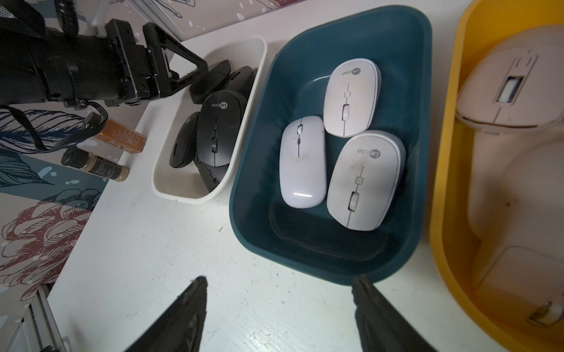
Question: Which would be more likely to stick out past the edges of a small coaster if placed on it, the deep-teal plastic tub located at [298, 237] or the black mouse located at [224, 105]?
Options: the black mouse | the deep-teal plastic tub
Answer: the deep-teal plastic tub

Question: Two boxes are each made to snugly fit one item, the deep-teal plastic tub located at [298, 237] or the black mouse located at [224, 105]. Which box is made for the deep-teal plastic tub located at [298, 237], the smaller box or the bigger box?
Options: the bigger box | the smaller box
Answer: the bigger box

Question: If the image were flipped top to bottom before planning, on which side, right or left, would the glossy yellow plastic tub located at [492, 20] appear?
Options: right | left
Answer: right

